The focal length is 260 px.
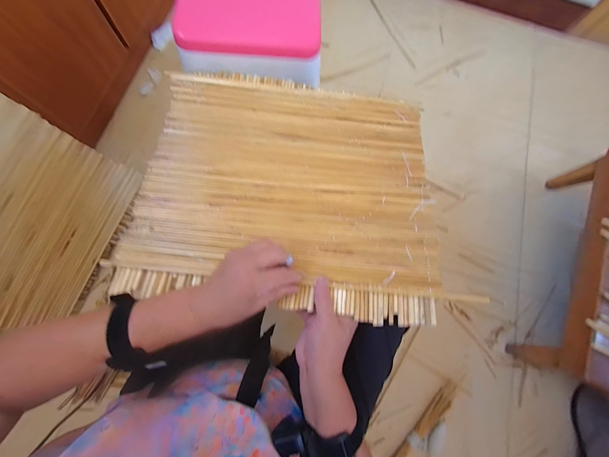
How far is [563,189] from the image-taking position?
0.873 metres

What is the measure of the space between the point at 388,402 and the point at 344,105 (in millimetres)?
790

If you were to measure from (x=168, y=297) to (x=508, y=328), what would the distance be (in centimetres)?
98.8

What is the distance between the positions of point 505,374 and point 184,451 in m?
0.945

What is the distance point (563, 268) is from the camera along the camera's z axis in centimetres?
85.6

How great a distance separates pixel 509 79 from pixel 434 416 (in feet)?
4.043

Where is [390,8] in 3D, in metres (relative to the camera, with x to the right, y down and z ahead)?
(0.359, -0.914, 1.083)

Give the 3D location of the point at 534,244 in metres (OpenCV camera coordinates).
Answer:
(0.784, 0.053, 0.888)

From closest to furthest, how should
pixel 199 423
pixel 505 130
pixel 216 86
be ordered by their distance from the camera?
pixel 199 423 < pixel 216 86 < pixel 505 130

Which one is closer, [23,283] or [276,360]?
[276,360]

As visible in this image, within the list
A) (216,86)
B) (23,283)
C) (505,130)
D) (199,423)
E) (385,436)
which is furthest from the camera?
(505,130)

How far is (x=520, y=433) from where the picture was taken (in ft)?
2.523

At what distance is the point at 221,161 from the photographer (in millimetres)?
421

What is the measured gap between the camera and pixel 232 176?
1.353 ft

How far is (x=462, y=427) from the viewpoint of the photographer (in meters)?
0.742

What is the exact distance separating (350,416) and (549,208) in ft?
3.339

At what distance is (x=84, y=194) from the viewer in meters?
0.659

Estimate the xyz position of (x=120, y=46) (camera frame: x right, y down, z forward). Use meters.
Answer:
(-0.544, -0.540, 0.772)

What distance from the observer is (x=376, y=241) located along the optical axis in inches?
14.20

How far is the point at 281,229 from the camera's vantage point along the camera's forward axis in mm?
374

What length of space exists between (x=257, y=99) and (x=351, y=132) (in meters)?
0.180

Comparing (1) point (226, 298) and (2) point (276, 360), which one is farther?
(2) point (276, 360)

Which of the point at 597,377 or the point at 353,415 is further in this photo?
the point at 597,377
